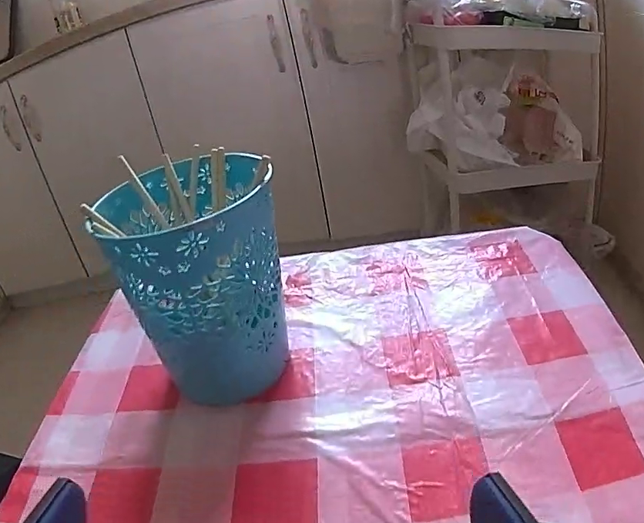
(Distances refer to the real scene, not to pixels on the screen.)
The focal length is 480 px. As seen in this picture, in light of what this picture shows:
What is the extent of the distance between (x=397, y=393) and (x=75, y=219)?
3.958 feet

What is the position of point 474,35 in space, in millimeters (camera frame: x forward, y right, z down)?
(730, 267, -403)

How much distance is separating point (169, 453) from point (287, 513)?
10.5 centimetres

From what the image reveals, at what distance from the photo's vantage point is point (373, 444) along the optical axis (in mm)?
296

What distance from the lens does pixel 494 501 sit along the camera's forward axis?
0.096 meters

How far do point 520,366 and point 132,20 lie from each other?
3.554ft

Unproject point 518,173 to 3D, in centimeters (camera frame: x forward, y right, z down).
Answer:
(88.1, 38.9, -18.7)

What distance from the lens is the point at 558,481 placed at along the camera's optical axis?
9.64 inches

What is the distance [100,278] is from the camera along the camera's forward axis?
1.349 m

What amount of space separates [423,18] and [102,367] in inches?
31.03

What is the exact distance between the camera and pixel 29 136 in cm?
109.6

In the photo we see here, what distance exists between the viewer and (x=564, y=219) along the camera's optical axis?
39.35 inches

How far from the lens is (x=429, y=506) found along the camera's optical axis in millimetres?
249

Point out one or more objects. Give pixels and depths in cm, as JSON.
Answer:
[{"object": "basket", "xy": [199, 298], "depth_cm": 28.5}]

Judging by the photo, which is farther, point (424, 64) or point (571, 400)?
point (424, 64)

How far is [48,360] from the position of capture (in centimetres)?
114.2

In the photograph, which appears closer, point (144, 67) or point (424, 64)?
point (424, 64)

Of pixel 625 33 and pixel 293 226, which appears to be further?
pixel 293 226
